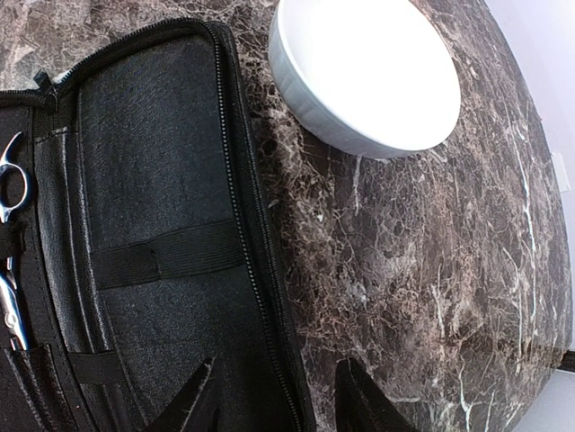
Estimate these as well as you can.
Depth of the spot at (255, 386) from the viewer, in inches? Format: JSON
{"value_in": 4.9}
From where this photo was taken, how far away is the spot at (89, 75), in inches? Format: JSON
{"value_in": 5.2}
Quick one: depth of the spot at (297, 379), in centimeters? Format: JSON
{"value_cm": 12.0}
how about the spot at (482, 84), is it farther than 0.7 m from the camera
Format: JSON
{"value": false}
